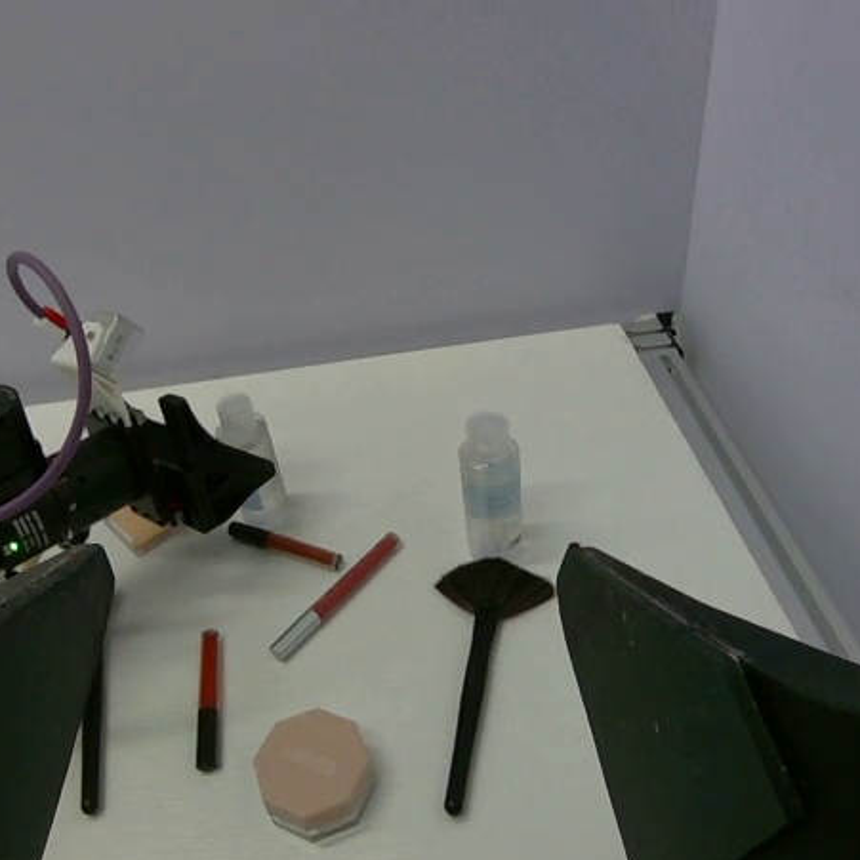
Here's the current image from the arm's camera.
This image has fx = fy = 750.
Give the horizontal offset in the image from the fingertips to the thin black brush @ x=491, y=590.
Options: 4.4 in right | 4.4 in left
4.4 in right
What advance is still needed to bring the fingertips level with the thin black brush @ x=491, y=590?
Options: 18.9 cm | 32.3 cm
18.9 cm
